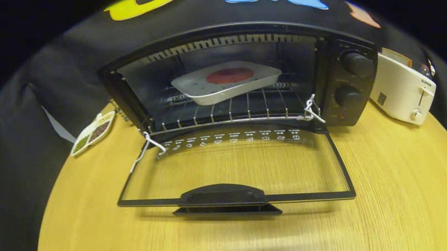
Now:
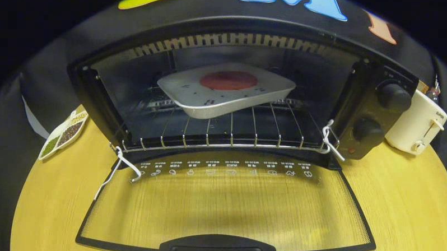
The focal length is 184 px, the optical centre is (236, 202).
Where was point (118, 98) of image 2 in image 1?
[142, 95]
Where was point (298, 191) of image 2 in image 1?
[295, 154]
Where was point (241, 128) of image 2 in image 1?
[240, 109]
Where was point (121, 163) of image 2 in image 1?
[149, 144]
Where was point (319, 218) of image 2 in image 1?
[314, 173]
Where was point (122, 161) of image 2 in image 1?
[150, 142]
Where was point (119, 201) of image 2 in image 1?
[147, 173]
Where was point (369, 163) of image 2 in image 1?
[367, 131]
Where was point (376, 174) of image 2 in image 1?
[374, 140]
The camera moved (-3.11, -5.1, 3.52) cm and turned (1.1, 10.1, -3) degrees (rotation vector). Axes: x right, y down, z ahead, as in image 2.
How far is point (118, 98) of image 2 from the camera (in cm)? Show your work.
Same point in image 1: (142, 95)
Lens distortion: too large to triangulate
Depth by eye ~ 13.1 cm
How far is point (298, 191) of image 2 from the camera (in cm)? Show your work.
Same point in image 1: (295, 154)
Lens distortion: too large to triangulate
Depth by eye ~ 20.8 cm
